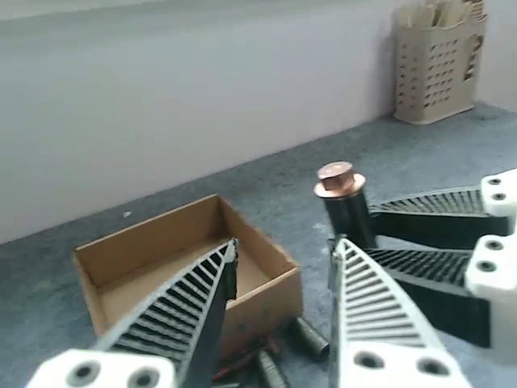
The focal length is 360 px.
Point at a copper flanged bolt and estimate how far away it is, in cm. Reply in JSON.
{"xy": [340, 181], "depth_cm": 14.9}
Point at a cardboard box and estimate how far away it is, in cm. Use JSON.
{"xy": [123, 266], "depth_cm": 37.5}
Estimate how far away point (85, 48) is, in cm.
40.7
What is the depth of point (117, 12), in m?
0.405
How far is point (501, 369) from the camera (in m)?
0.258
